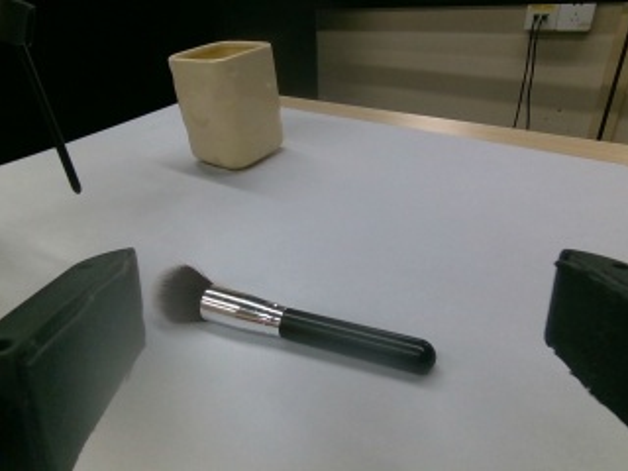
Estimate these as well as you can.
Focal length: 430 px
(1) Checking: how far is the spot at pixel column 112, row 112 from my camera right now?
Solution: 0.894 m.
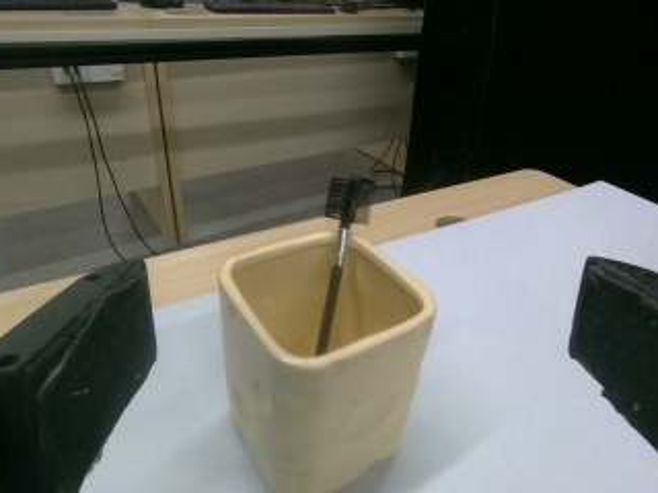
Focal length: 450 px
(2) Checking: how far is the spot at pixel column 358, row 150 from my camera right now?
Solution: 2.275 m.
